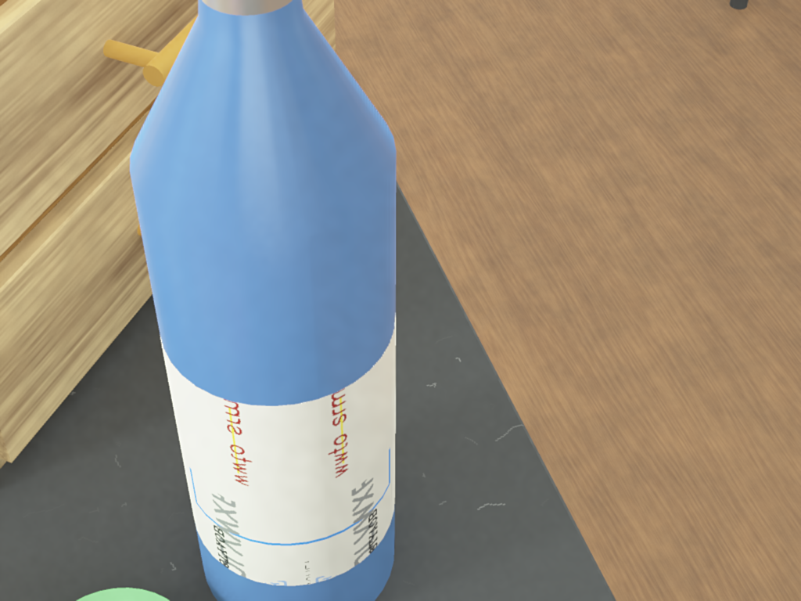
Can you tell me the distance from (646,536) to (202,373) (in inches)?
37.70

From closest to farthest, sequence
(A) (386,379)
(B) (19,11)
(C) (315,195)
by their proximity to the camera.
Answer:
(C) (315,195) → (A) (386,379) → (B) (19,11)

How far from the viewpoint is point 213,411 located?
1.502 ft

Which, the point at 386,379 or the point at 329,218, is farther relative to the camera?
the point at 386,379

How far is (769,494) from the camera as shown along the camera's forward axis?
1359mm

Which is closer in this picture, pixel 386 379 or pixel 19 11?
pixel 386 379

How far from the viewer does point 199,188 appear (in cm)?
39.1

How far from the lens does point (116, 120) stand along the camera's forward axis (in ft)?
1.975

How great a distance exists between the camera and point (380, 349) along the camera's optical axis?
461mm

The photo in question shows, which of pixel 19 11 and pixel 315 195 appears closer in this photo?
pixel 315 195

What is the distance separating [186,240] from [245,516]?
0.143 meters

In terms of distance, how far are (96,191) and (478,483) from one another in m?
0.229

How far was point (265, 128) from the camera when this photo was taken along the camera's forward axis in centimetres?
38.3

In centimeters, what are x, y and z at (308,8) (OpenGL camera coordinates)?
(-5.5, 17.4, -76.2)

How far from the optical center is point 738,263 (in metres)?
1.611

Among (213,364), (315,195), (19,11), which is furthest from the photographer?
(19,11)

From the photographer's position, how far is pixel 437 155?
176.0cm

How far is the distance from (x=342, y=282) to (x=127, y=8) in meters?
0.233

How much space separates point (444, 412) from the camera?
0.648 m

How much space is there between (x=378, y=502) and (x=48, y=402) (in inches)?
7.55

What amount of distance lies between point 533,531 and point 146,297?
242 millimetres

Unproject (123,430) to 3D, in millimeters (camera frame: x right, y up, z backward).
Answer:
(-139, -65, -638)

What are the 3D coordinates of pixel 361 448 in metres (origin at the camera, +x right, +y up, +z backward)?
(-0.015, -0.056, -0.486)
